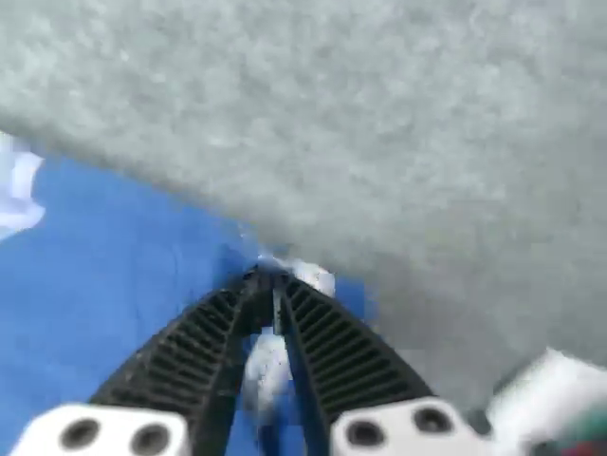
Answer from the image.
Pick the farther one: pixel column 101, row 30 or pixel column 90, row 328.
pixel column 90, row 328
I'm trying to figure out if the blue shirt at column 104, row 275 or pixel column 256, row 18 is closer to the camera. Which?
pixel column 256, row 18
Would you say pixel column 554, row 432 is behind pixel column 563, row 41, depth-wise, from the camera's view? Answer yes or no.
yes
